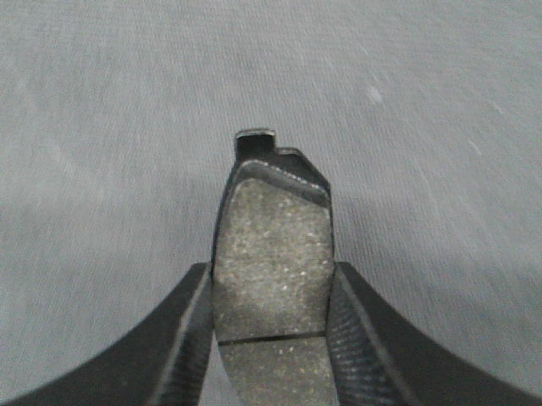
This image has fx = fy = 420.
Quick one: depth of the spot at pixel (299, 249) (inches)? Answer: The depth is 4 inches.
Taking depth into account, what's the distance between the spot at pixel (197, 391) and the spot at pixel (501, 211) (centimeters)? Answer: Roughly 13 centimeters.
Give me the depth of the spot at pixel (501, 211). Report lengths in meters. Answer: Close to 0.16 meters.
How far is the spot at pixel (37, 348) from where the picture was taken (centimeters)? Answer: Roughly 20 centimeters from the viewpoint.
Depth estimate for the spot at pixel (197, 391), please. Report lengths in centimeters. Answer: That's 10 centimeters.
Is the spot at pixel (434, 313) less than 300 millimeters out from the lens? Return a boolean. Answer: true
